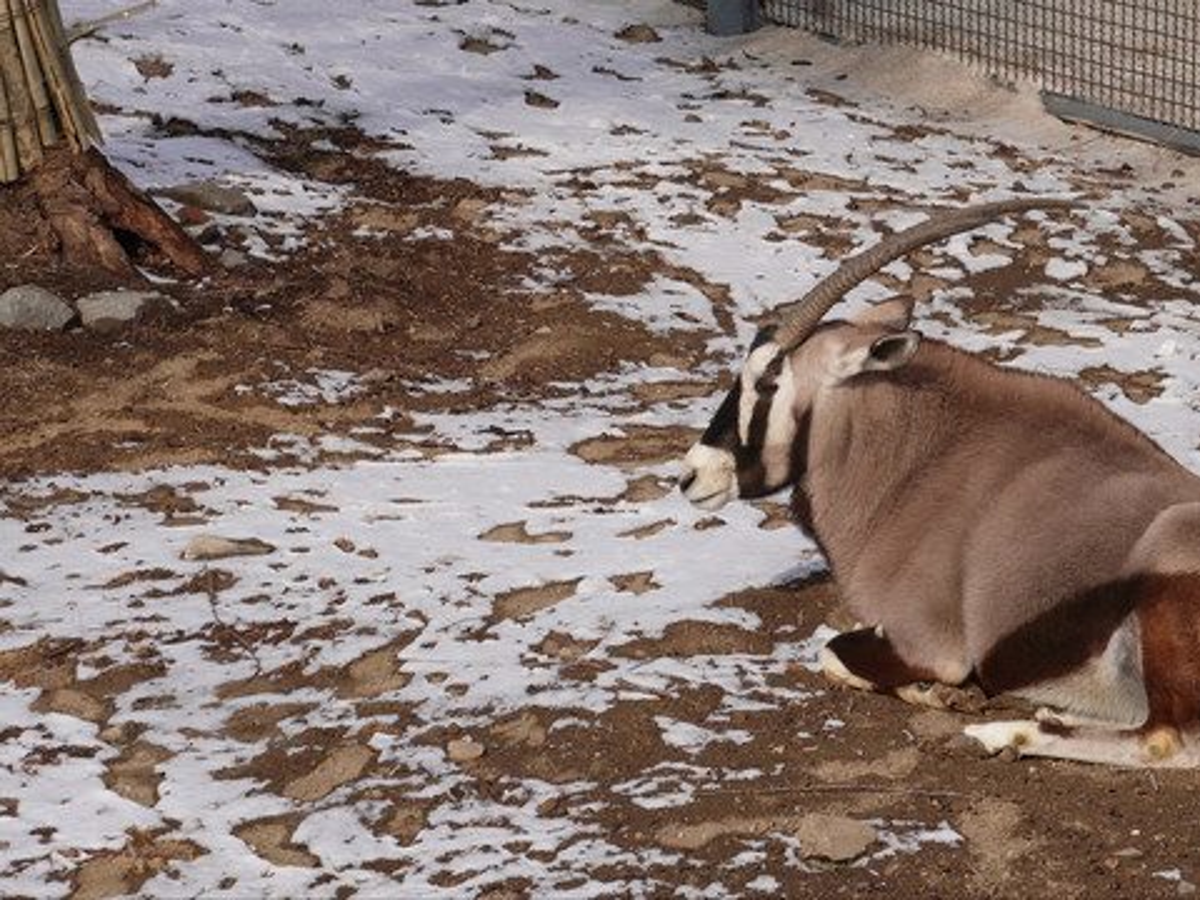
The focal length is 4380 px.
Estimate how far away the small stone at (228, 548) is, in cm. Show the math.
Endpoints: (182, 548), (275, 548)
Real size: about 25.9 cm
Apparent size = 275 - 182 = 93 px
Distance from the camera = focal length * real size / apparent size = 4380 * 25.9 / 93 = 1219.8 cm
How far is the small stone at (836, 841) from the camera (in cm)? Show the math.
Endpoints: (796, 833), (876, 842)
Real size: about 17.0 cm
Apparent size = sqrt((876 - 796)^2 + (842 - 833)^2) = 81 px
Distance from the camera = focal length * real size / apparent size = 4380 * 17.0 / 81 = 919.3 cm
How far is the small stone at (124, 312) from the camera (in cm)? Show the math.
Endpoints: (76, 312), (162, 300)
Real size: about 29.5 cm
Apparent size = sqrt((162 - 76)^2 + (312 - 300)^2) = 87 px
Distance from the camera = focal length * real size / apparent size = 4380 * 29.5 / 87 = 1485.2 cm
